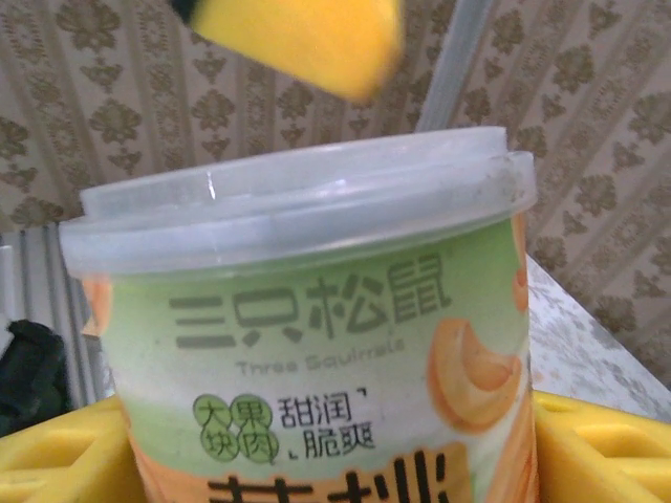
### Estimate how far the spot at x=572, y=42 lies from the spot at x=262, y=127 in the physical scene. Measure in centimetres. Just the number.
50

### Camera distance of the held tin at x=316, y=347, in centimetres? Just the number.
4

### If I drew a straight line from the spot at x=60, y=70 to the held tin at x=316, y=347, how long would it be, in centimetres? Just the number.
62

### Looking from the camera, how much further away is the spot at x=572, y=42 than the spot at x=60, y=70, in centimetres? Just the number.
10

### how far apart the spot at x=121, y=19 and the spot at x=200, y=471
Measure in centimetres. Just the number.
60

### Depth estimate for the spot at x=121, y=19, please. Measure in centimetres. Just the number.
50

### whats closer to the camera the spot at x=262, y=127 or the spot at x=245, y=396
spot at x=245, y=396

